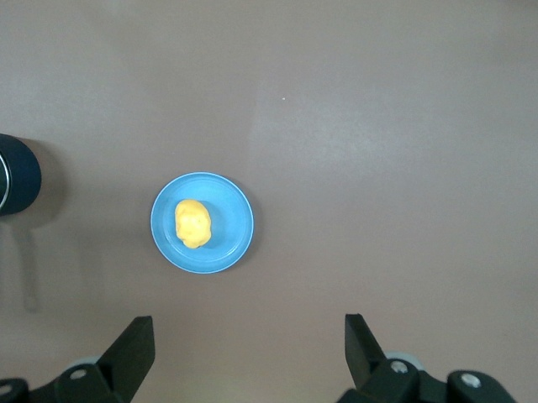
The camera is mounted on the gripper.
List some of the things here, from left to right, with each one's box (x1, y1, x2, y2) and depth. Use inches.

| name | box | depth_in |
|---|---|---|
| dark blue cup | [0, 133, 41, 216] | 22.6 |
| blue plate | [150, 172, 254, 274] | 24.8 |
| yellow lemon | [175, 199, 211, 249] | 23.1 |

